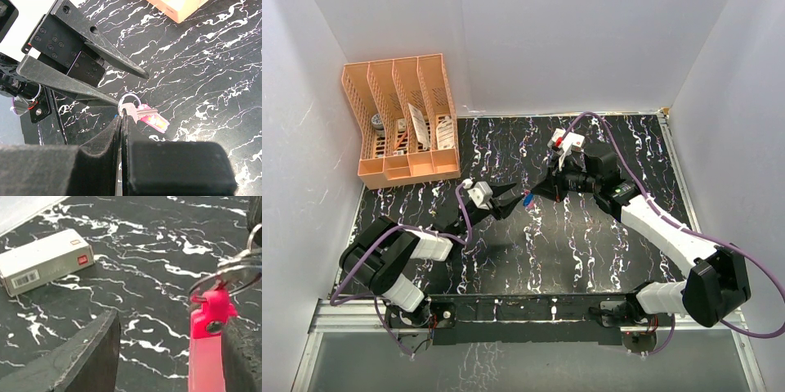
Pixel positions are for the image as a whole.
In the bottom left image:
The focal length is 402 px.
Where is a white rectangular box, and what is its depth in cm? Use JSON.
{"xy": [43, 261], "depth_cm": 49.0}
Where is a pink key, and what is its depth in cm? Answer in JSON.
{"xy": [209, 370], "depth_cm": 16.8}
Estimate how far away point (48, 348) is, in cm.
41.3
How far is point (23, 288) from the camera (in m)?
0.49
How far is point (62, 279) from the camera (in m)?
0.51
